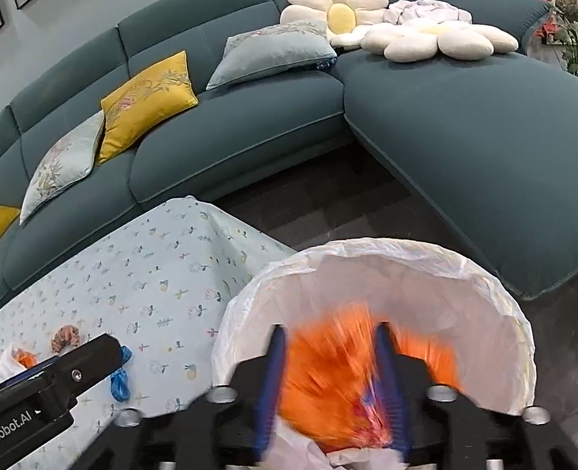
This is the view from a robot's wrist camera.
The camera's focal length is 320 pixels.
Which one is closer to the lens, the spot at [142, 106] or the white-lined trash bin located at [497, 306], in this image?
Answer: white-lined trash bin located at [497, 306]
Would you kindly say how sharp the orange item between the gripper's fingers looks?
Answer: Blurry and out of focus
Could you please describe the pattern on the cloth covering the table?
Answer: The pale cloth has a small floral print scattered across it.
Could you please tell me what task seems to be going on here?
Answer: The gripper seems to be putting rubbish from the table into a lined bin.
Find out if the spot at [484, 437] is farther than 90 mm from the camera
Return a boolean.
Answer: False
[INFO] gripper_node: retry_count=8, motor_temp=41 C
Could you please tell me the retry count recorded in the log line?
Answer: 8 retries
